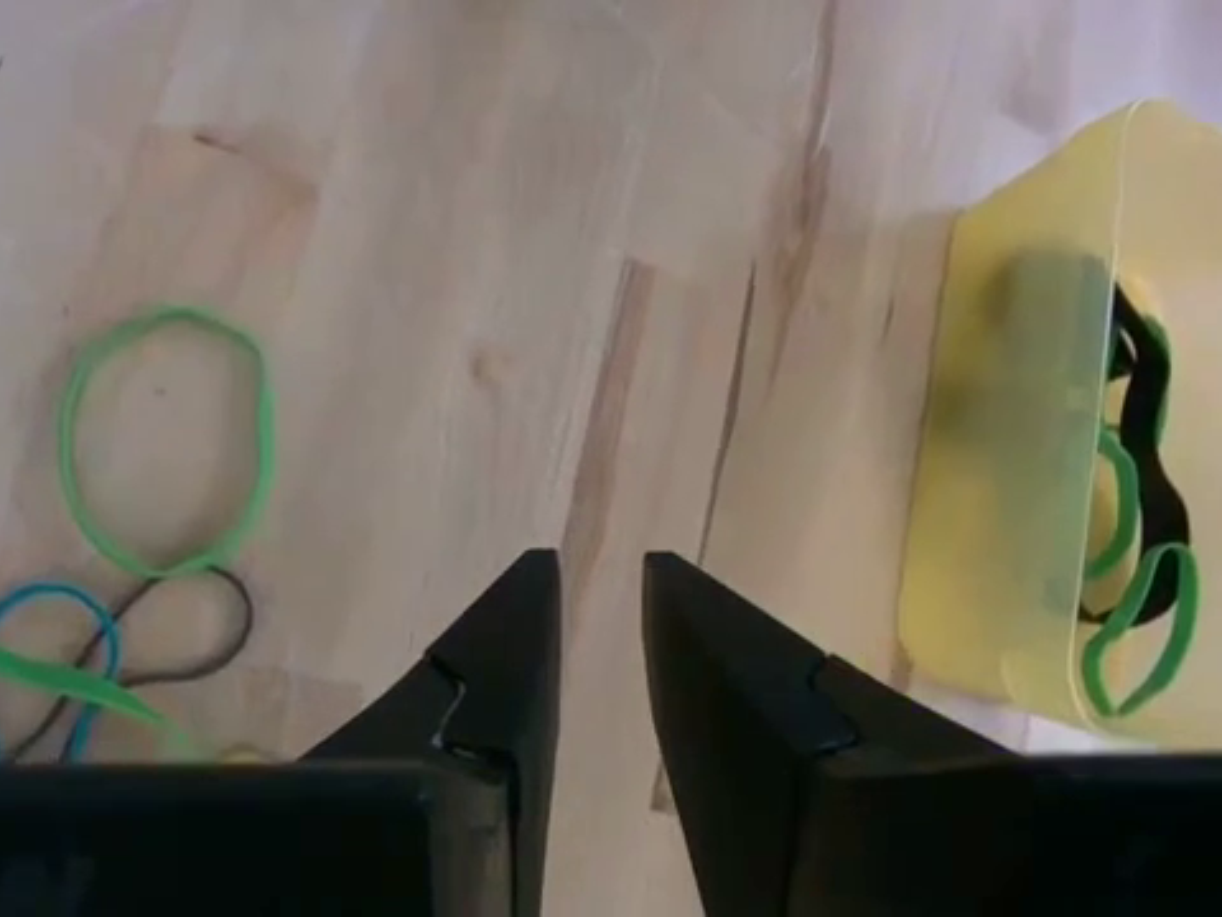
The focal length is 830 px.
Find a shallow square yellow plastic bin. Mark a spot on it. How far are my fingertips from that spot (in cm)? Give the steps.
Where the fingertips would meet: at (622, 595), depth ≈ 10.9 cm
Shallow square yellow plastic bin: at (1151, 215), depth ≈ 28.7 cm
Forward = object depth - fingertip depth = 28.7 - 10.9 = 17.8 cm
Right of the fingertips ≈ 20.3 cm
Down from the fingertips ≈ -10.2 cm
Total distance = sqrt(forward^2 + right^2 + down^2) = sqrt(17.8^2 + 20.3^2 + (-10.2)^2) = 28.9 cm
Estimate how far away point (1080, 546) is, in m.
0.21
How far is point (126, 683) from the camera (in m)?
0.19
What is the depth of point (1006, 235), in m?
0.27
